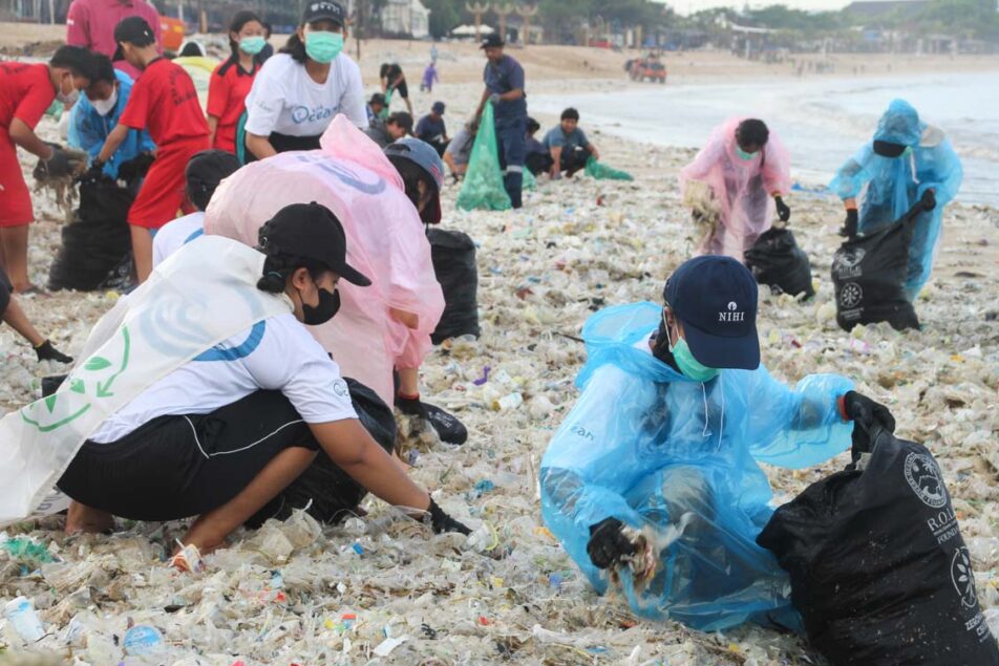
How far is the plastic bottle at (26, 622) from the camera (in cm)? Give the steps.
Opposite edges: (12, 599), (35, 641)
Actual size ~ 11.6 cm
Size in the image = sqrt((35 - 12)**2 + (641 - 599)**2) = 48 px
Focal length ~ 1130 px
Distance = focal length * actual size / size in the image = 1130 * 11.6 / 48 = 273.1 cm
